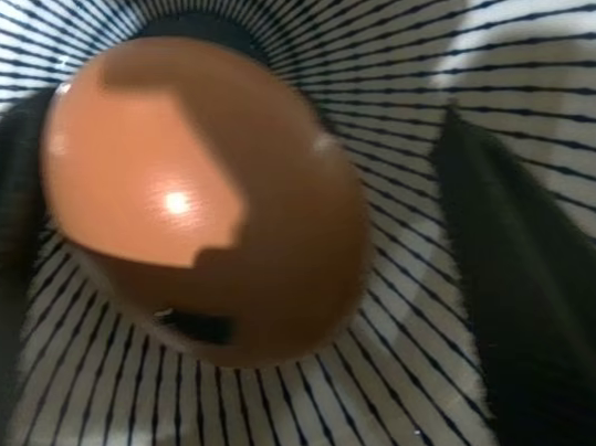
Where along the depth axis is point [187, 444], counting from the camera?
Its depth is about 14.5cm.
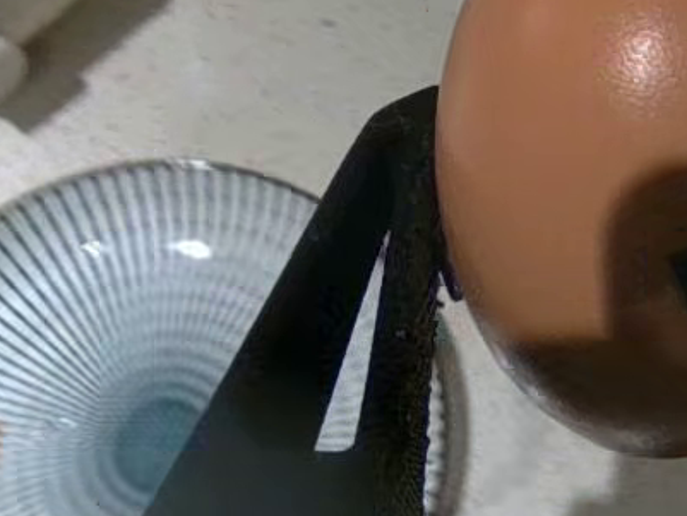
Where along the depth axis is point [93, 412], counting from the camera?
Its depth is about 37.6cm.
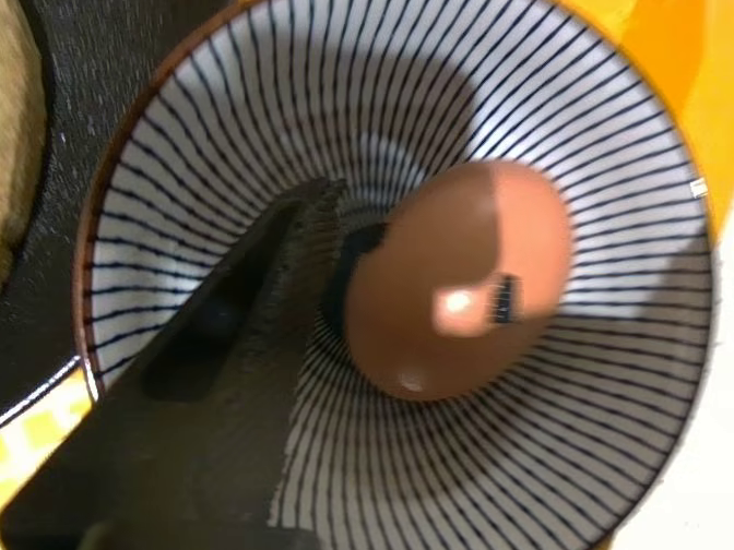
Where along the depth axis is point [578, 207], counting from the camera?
Its depth is about 14.5cm.
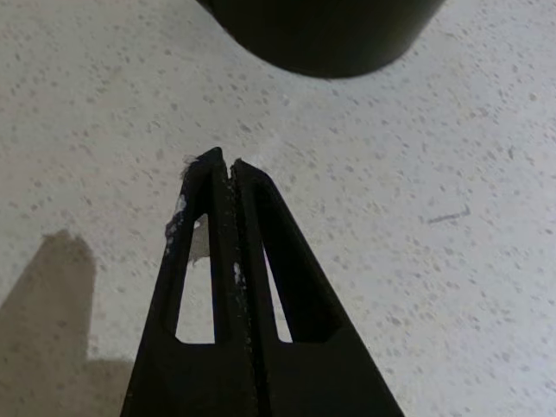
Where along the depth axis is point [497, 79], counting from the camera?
Its depth is about 34.9cm.
